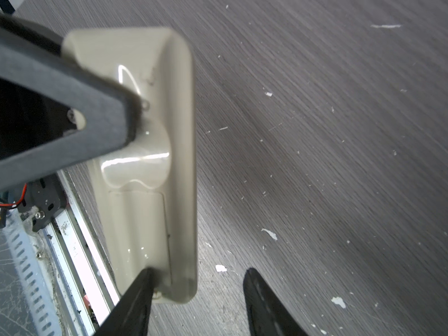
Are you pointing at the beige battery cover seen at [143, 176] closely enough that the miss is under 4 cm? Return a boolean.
false
